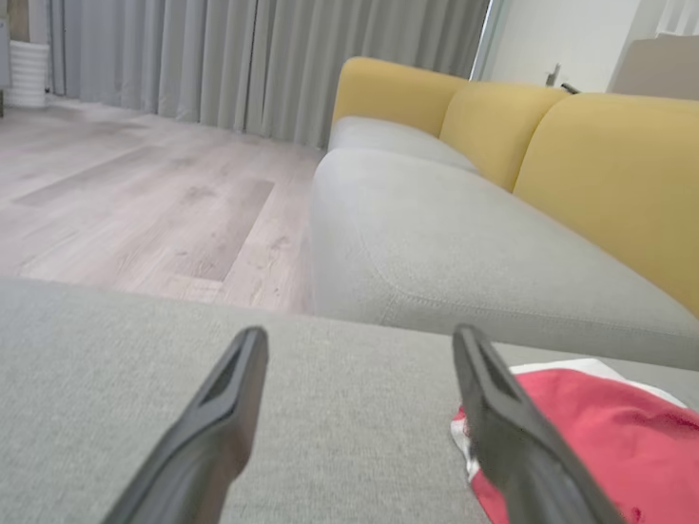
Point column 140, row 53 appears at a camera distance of 334 cm.
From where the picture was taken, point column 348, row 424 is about 26 cm away.
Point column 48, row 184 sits 167 cm from the camera.
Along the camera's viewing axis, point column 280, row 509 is 20 cm out.
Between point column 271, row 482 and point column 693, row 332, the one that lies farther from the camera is point column 693, row 332.
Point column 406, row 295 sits 59 cm from the camera.
